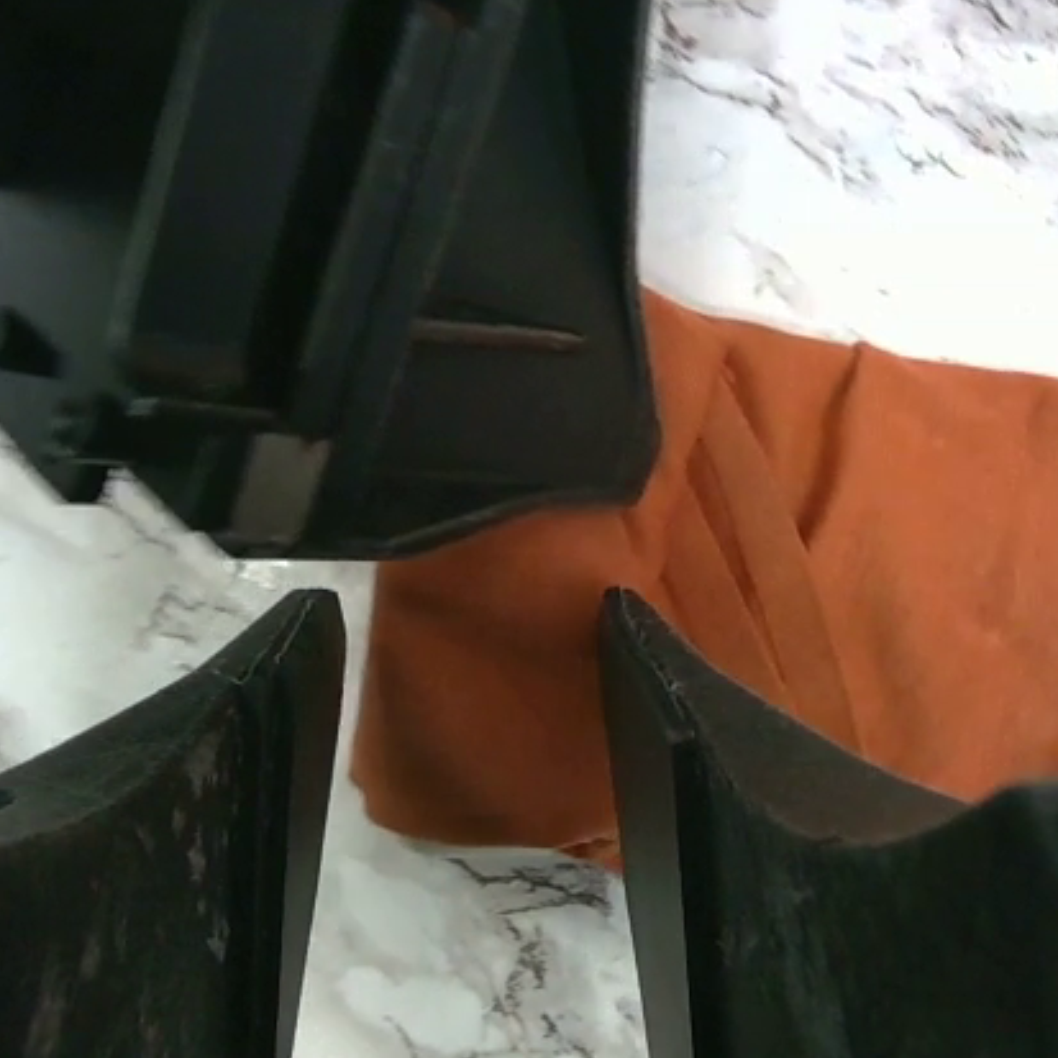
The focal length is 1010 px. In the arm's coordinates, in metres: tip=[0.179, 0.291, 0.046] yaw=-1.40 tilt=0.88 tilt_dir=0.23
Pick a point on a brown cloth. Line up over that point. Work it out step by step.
Brown cloth: pixel (938, 557)
Spot straight below the gripper: (474, 613)
Gap right in the picture ~ 0.075 m
Gap up in the picture ~ 0.006 m
Picture right, in the arm's axes = (cos(yaw), sin(yaw)) = (cos(-1.40), sin(-1.40)) = (0.170, -0.985)
Picture up, in the arm's axes = (-sin(yaw), cos(yaw)) = (0.985, 0.170)
Move = gap right * picture right + gap up * picture up = 0.075 * (0.170, -0.985) + 0.006 * (0.985, 0.170) = (0.019, -0.073) m
Goal = tip + move = (0.179, 0.291) + (0.019, -0.073) = (0.198, 0.218) m
Distance to move = sqrt(0.019**2 + (-0.073)**2) = 0.075 m
Lined up before moving (within 0.02 m)? 0.075 >= 0.02, so no
